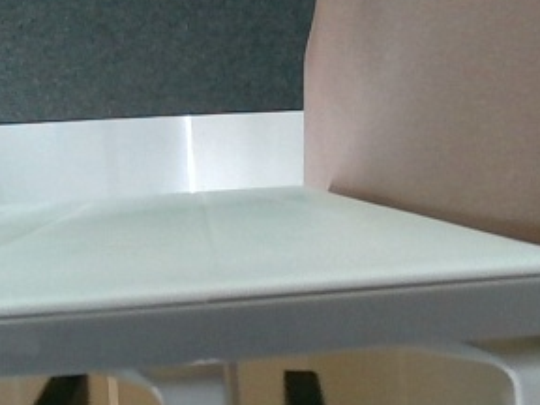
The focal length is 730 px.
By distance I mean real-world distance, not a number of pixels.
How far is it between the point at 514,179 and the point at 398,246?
58 mm

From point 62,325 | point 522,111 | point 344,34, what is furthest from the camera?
point 344,34

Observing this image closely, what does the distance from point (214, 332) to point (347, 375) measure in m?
0.099

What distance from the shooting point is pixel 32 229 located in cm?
27.7

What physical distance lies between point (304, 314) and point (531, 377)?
4.8 centimetres

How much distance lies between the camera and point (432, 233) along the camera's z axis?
0.191 meters

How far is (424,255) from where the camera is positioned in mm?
150

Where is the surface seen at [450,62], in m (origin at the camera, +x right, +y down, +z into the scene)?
(0.062, -0.048, 0.252)

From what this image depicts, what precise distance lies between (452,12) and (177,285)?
0.523 ft

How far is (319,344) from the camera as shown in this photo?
130mm

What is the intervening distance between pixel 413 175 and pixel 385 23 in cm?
7.5

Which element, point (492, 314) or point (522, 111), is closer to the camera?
point (492, 314)

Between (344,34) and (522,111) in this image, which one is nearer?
(522,111)

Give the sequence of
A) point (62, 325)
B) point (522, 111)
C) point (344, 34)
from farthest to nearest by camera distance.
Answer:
point (344, 34), point (522, 111), point (62, 325)

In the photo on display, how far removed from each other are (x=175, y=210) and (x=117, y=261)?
5.77 inches

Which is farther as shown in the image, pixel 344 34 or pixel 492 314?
pixel 344 34

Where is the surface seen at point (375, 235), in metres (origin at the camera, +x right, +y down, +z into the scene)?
(0.027, 0.008, 0.192)

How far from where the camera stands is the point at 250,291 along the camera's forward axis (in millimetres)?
129

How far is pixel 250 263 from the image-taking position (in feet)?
0.506

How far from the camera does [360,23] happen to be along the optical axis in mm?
373

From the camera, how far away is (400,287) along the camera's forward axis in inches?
5.18

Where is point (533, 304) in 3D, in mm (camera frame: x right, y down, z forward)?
(47, 18, 135)

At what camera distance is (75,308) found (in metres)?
0.125
